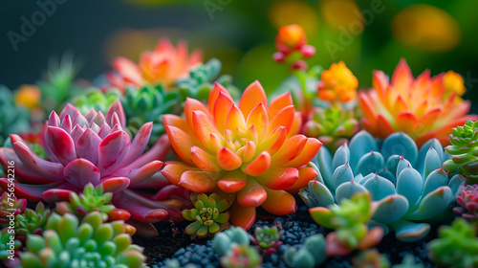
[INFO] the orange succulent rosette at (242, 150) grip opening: 104 mm
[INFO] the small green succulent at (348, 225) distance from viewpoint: 353 mm
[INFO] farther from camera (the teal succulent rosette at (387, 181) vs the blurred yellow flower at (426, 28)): the blurred yellow flower
